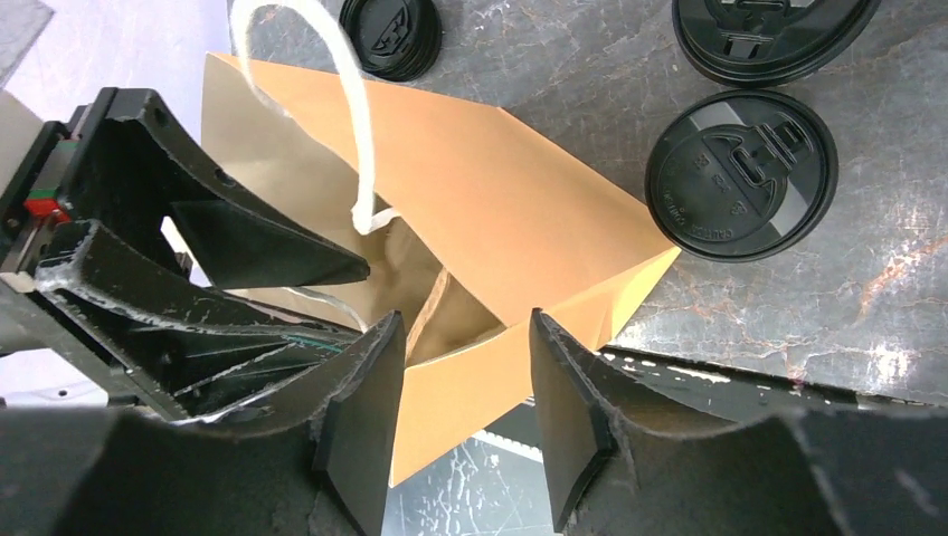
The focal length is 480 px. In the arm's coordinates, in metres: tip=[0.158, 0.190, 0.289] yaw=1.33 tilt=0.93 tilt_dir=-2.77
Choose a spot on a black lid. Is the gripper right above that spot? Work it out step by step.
Black lid: at (741, 172)
Where the gripper would land: (553, 292)
Error right in the picture ≈ 0.047 m
Error up in the picture ≈ 0.050 m
Picture right, in the arm's axes = (cos(yaw), sin(yaw)) = (cos(1.33), sin(1.33)) = (0.238, 0.971)
Picture up, in the arm's axes = (-sin(yaw), cos(yaw)) = (-0.971, 0.238)
Move = error right × picture right + error up × picture up = 0.047 × (0.238, 0.971) + 0.050 × (-0.971, 0.238) = (-0.037, 0.058) m
Target = tip + move = (0.158, 0.190) + (-0.037, 0.058) = (0.121, 0.248) m
Length of the move = √((-0.037)² + 0.058²) = 0.069 m
Lined up (within 0.02 m)? 0.069 ≥ 0.02, so no
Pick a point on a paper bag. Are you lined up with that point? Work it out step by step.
Paper bag: at (518, 237)
Where the gripper would land: (553, 292)
Error right in the picture ≈ -0.028 m
Error up in the picture ≈ 0.020 m
Picture right, in the arm's axes = (cos(yaw), sin(yaw)) = (cos(1.33), sin(1.33)) = (0.238, 0.971)
Picture up, in the arm's axes = (-sin(yaw), cos(yaw)) = (-0.971, 0.238)
Move = error right × picture right + error up × picture up = -0.028 × (0.238, 0.971) + 0.020 × (-0.971, 0.238) = (-0.026, -0.022) m
Target = tip + move = (0.158, 0.190) + (-0.026, -0.022) = (0.132, 0.168) m
Length of the move = √((-0.026)² + (-0.022)²) = 0.034 m
Lined up (within 0.02 m)? 0.034 ≥ 0.02, so no
